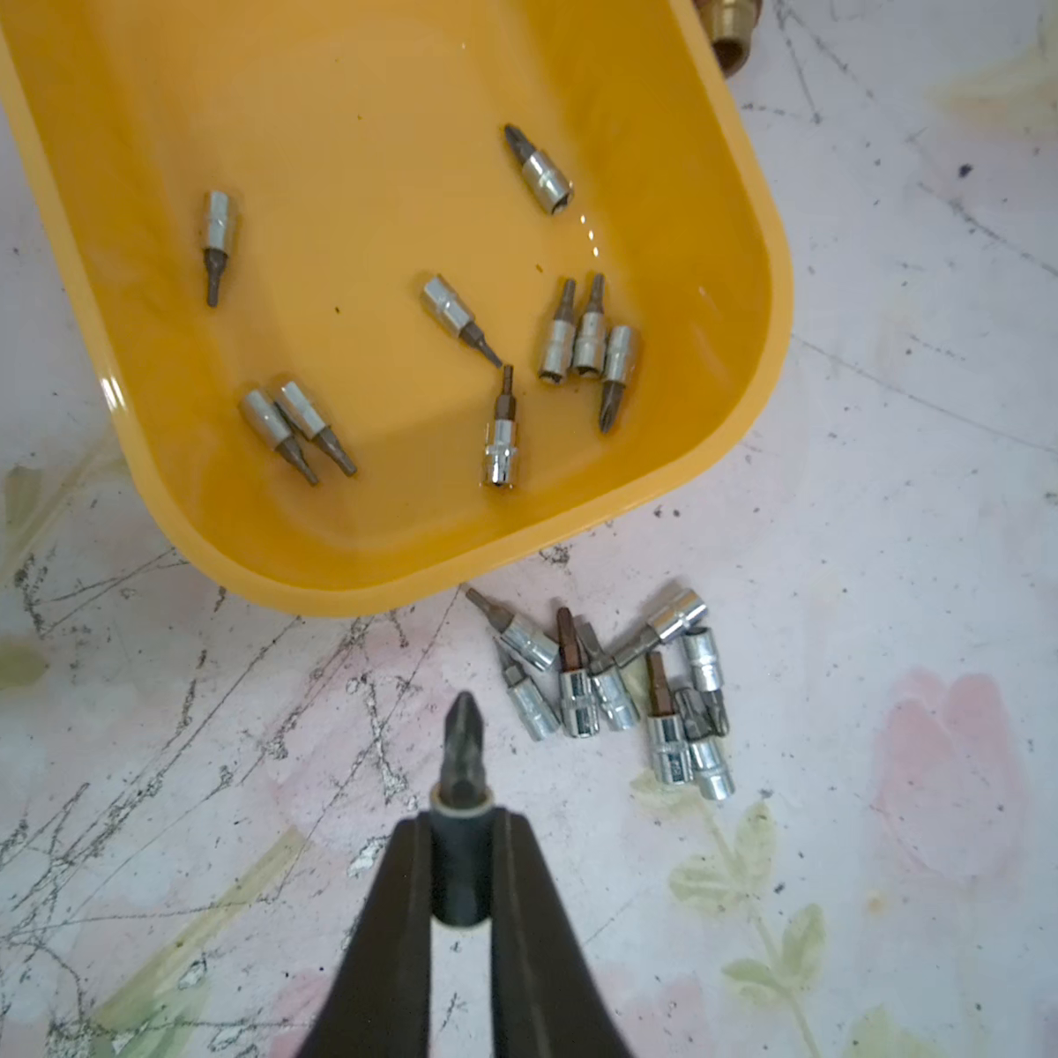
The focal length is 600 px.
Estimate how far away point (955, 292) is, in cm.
21.6
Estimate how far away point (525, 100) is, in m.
0.210
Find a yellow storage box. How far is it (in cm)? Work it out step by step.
Location: (775, 275)
Endpoints: (84, 339), (737, 112)
Span in pixels = sqrt((737 - 84)^2 + (339 - 112)^2) = 691 px
Real span: about 16.3 cm
Distance = focal length * real span / span in pixels = 600 * 16.3 / 691 = 14.2 cm
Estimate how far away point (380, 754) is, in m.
0.196
